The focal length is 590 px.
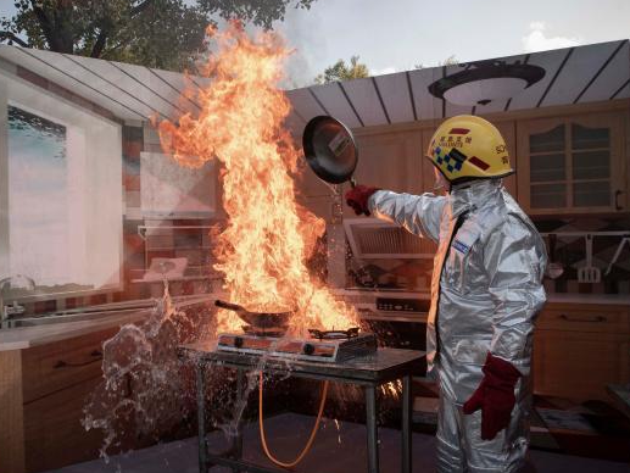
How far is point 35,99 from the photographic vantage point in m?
4.65

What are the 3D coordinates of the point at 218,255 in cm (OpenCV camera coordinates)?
(-88, 18, 547)

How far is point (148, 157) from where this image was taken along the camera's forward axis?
507 cm

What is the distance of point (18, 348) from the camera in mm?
4511

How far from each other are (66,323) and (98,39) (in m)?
6.83

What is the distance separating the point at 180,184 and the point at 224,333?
173 centimetres

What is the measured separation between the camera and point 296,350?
12.0 ft

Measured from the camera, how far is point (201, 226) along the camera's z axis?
5393 mm

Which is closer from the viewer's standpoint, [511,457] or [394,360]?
[511,457]

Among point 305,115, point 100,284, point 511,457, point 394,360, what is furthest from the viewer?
point 305,115

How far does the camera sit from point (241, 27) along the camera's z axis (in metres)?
5.18

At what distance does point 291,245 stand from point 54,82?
90.1 inches

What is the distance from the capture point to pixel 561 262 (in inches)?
231

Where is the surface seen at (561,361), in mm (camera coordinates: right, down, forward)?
(2210, 1121, 5204)

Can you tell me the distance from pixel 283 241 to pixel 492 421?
9.01 ft

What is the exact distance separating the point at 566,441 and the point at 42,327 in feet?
14.0

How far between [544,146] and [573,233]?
87 cm

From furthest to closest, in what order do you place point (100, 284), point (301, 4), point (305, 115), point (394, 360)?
point (301, 4), point (305, 115), point (100, 284), point (394, 360)

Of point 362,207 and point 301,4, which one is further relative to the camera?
point 301,4

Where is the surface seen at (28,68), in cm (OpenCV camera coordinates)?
(-219, -128, 462)

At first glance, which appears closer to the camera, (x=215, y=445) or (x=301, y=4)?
(x=215, y=445)

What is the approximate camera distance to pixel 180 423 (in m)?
5.34

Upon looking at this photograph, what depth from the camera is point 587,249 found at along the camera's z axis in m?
5.68
